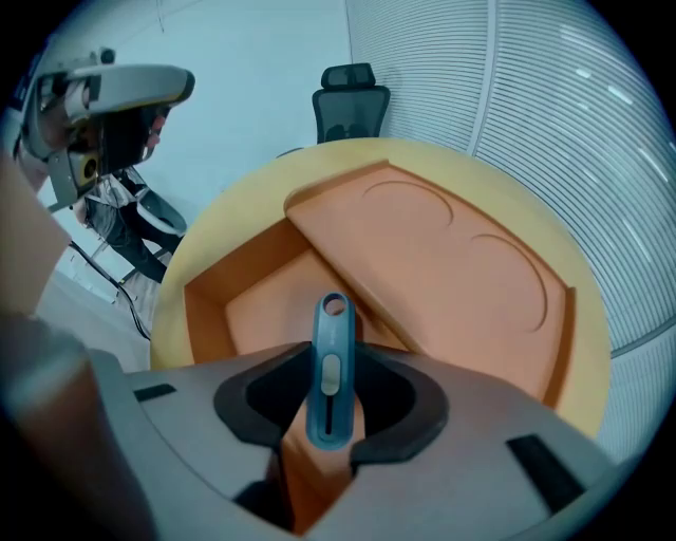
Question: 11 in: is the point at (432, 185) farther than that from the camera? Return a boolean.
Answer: false

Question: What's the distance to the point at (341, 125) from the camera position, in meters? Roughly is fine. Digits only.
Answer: 0.86

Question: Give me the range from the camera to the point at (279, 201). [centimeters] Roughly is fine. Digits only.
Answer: 28

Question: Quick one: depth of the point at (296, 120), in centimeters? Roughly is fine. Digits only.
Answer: 114

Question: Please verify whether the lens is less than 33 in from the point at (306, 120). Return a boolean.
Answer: false

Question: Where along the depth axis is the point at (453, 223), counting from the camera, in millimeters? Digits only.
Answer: 117

